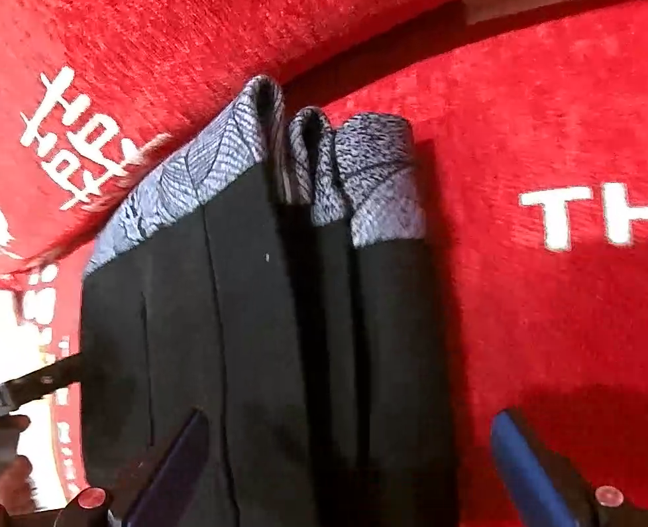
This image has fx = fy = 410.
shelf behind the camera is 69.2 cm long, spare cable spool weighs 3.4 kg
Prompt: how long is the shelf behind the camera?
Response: The shelf behind the camera is 69.2 cm long.

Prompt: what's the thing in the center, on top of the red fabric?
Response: black pants, or a similar black garment

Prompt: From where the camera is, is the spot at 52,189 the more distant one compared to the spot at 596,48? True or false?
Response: true

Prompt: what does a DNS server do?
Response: It translates domain names into IP addresses.

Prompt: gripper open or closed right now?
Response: open

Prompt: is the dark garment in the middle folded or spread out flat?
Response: folded

